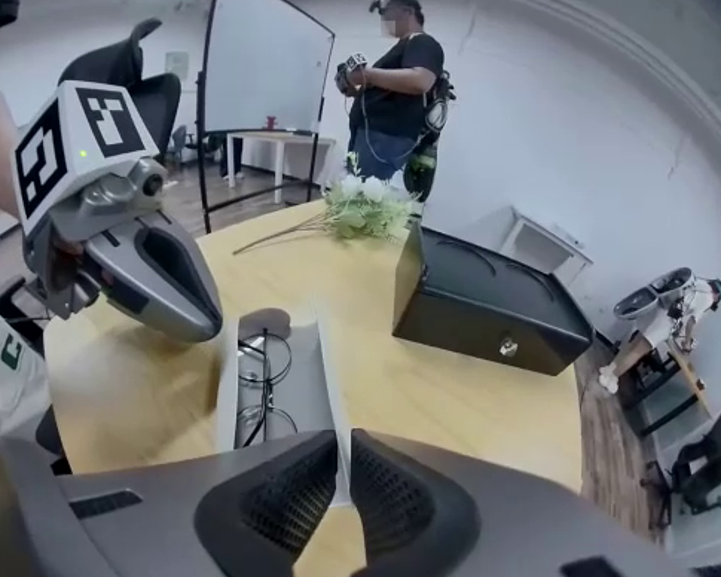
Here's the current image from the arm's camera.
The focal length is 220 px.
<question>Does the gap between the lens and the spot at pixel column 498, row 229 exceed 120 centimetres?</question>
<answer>yes</answer>
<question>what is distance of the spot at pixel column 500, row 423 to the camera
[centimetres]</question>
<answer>18.5 centimetres</answer>
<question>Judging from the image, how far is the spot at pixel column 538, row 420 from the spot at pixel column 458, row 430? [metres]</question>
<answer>0.117 metres</answer>
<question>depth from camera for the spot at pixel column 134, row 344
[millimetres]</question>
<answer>162 millimetres</answer>
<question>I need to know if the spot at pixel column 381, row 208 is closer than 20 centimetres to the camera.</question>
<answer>no</answer>
